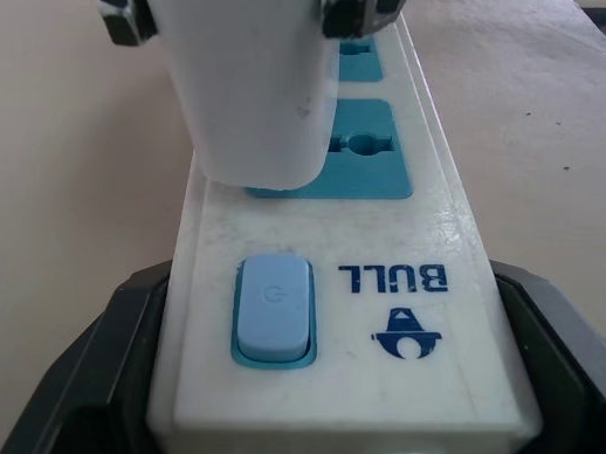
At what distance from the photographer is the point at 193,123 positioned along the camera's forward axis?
7.5 cm

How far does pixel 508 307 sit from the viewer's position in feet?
0.270

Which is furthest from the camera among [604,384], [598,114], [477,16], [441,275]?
[477,16]

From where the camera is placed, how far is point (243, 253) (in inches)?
3.39

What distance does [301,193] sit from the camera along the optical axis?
0.097m

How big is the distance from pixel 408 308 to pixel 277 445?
0.031 metres

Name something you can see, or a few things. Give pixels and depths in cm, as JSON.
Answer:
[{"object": "pale blue switch", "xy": [273, 309], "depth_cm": 7.4}, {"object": "blue socket panel", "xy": [367, 156], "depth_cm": 10.4}]

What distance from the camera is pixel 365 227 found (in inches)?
3.57

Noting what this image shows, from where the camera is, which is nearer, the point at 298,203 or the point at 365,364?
the point at 365,364

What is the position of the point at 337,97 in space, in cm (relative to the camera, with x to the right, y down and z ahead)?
(0.9, -3.2, 11.7)

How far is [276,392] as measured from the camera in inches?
2.69

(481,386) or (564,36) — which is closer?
(481,386)

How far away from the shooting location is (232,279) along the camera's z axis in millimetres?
82

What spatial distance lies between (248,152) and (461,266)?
0.043 meters

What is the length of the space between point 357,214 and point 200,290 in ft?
0.113

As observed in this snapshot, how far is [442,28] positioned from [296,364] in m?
0.189

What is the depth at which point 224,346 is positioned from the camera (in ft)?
0.238

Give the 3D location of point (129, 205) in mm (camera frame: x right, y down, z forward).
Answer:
(-51, -6, 134)
